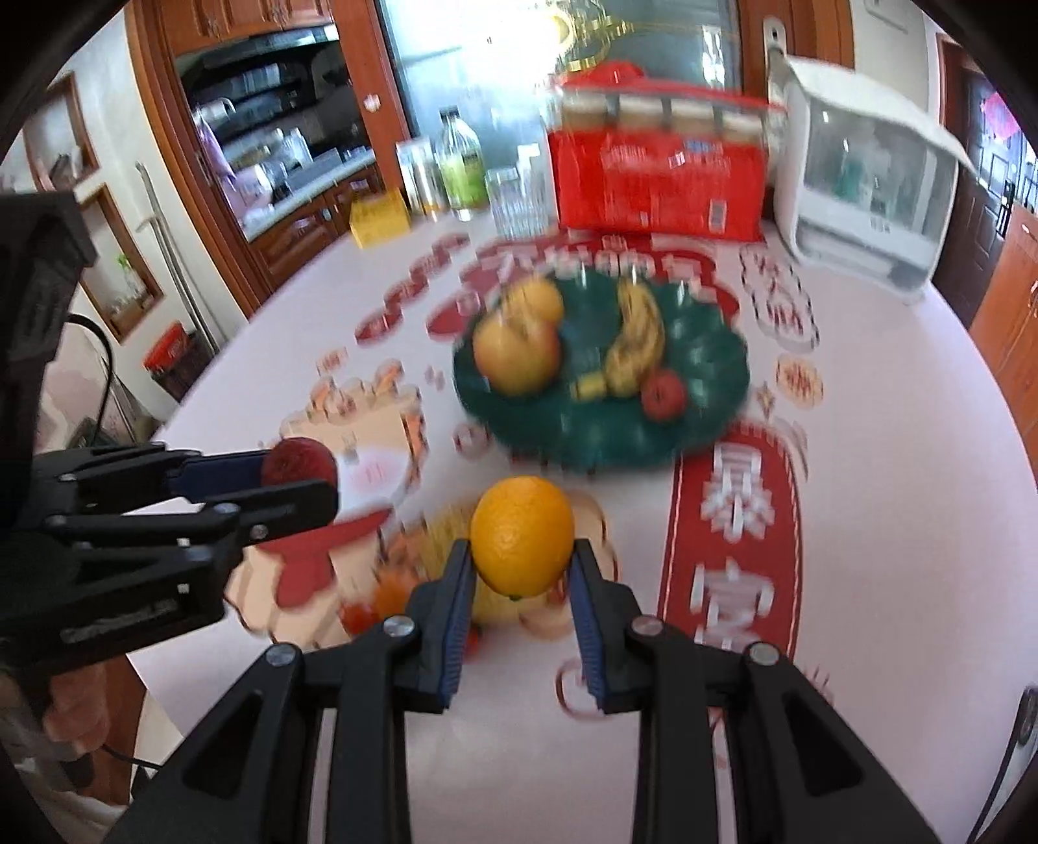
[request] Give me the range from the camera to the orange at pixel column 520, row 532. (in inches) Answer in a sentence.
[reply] In camera coordinates, the orange at pixel column 520, row 532 has a depth of 4.2 inches.
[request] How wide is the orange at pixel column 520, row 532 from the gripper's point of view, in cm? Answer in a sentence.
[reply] In reality, the orange at pixel column 520, row 532 is 3.0 centimetres wide.
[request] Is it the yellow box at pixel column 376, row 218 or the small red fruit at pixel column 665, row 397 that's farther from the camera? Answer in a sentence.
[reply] Between the yellow box at pixel column 376, row 218 and the small red fruit at pixel column 665, row 397, the more distant from the lens is the yellow box.
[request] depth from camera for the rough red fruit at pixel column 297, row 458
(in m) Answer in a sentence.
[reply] The range from the camera to the rough red fruit at pixel column 297, row 458 is 0.141 metres.
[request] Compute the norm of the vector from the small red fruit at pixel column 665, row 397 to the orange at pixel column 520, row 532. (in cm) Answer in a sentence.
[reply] Between the small red fruit at pixel column 665, row 397 and the orange at pixel column 520, row 532, the distance is 18.9 centimetres.
